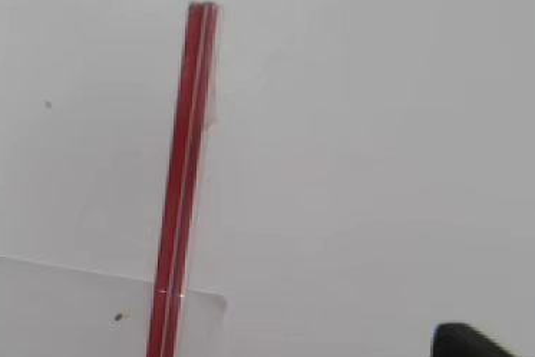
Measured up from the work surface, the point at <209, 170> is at 0.0 centimetres.
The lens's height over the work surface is 25.2 centimetres.
